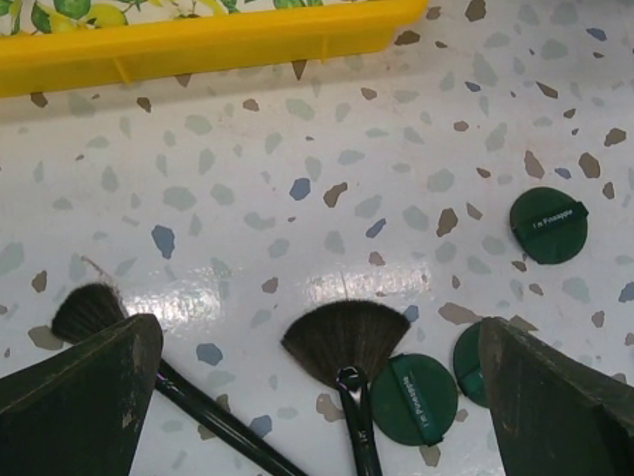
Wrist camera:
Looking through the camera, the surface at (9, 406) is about 87 millimeters away.
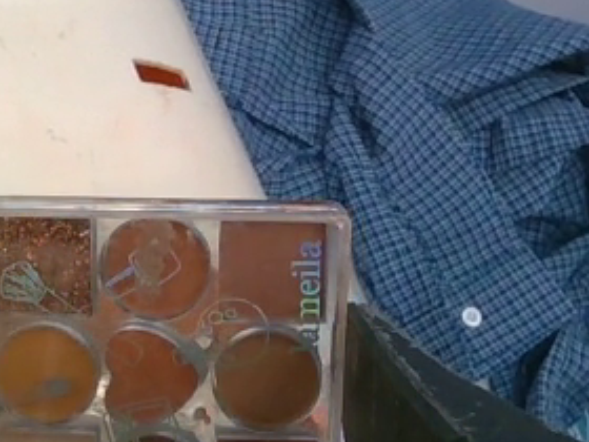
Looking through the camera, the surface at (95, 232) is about 133 millimeters away.
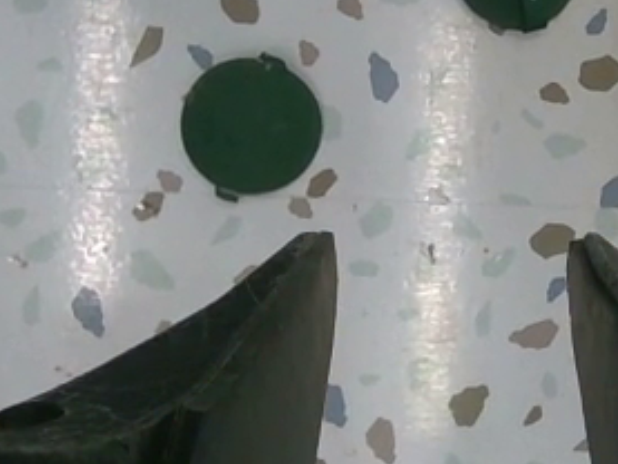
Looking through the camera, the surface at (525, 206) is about 352 millimeters away.
